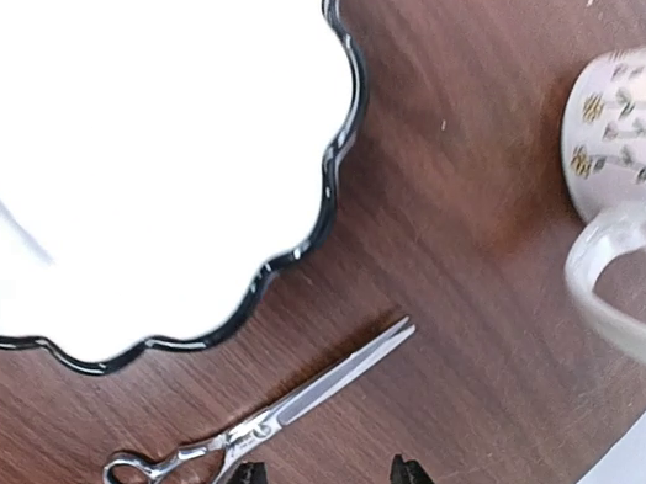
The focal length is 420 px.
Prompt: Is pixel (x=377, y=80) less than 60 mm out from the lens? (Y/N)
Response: N.

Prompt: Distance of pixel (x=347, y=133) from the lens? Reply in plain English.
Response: 98 mm, roughly.

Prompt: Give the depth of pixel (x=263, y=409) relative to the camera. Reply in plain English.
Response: Pixel (x=263, y=409) sits about 157 mm away.

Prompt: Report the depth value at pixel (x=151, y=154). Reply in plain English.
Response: The camera is 107 mm from pixel (x=151, y=154).

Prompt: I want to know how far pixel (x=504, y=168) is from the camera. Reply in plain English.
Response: Depth: 154 mm.

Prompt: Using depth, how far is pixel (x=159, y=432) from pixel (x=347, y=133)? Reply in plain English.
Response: Straight line: 138 mm.

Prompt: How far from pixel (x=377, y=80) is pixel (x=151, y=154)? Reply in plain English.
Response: That's roughly 80 mm.

